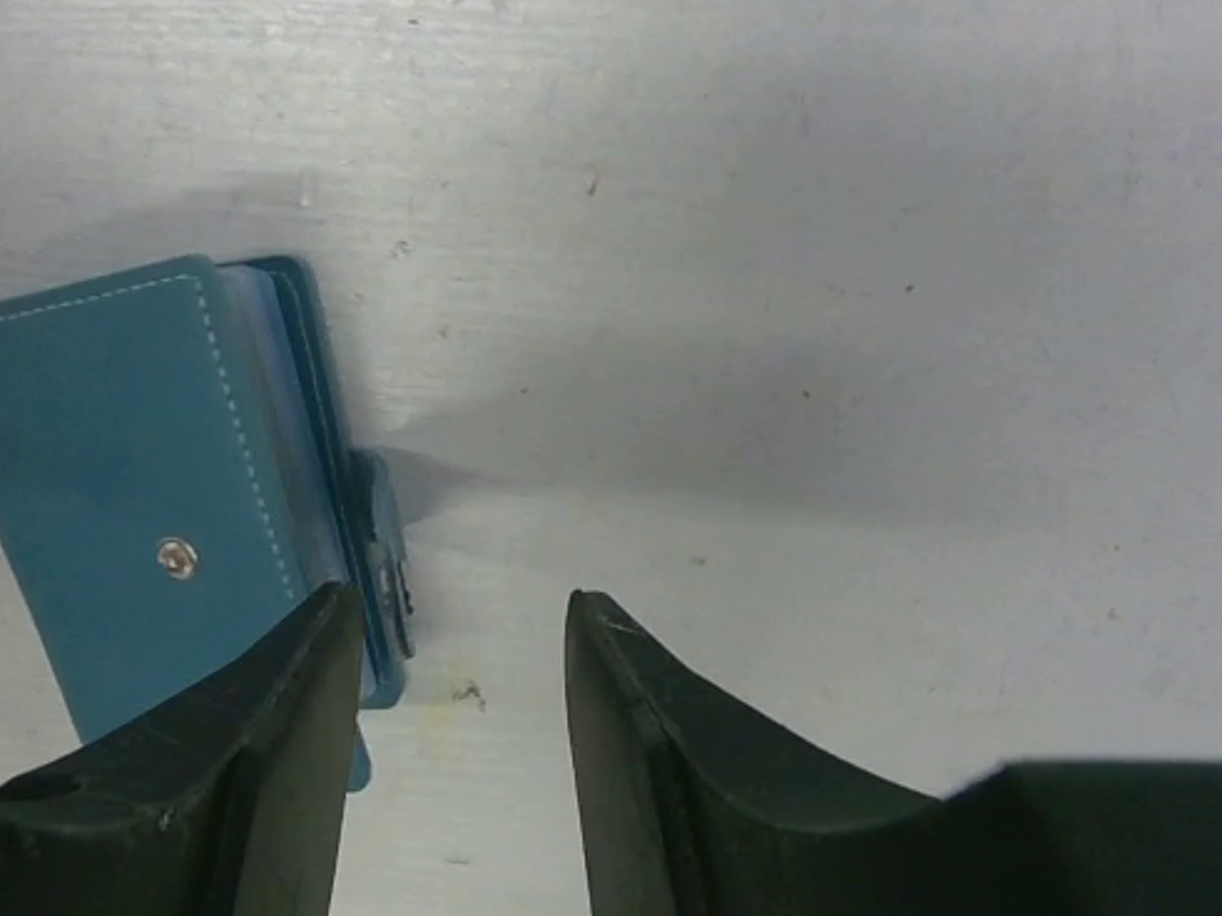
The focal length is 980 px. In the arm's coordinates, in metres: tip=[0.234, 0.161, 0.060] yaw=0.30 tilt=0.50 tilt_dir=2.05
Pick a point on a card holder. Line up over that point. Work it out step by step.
Card holder: pixel (145, 416)
Going straight down, the gripper lands at: (492, 468)
Offset right in the image ≈ -0.056 m
Offset up in the image ≈ 0.021 m
Image right, in the arm's axes = (cos(yaw), sin(yaw)) = (cos(0.30), sin(0.30)) = (0.955, 0.296)
Image up, in the arm's axes = (-sin(yaw), cos(yaw)) = (-0.296, 0.955)
Move = offset right × image right + offset up × image up = -0.056 × (0.955, 0.296) + 0.021 × (-0.296, 0.955) = (-0.060, 0.003) m
Goal = tip + move = (0.234, 0.161) + (-0.060, 0.003) = (0.174, 0.164) m
Length of the move = √((-0.060)² + 0.003²) = 0.060 m
Lined up before the move (within 0.02 m)? 0.060 ≥ 0.02, so no
